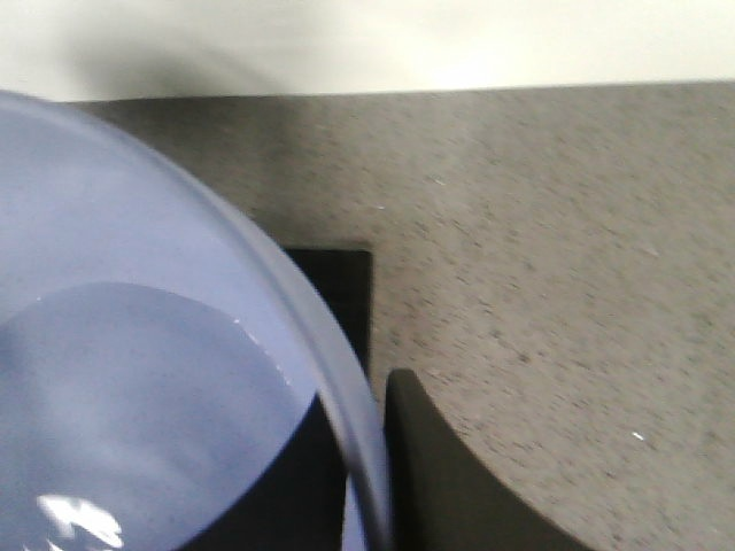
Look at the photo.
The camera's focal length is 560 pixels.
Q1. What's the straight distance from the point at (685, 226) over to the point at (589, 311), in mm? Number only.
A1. 76

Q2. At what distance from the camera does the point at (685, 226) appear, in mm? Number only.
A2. 331

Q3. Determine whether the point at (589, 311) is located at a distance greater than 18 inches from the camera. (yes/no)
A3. no

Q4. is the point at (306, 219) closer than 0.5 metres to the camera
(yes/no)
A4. yes

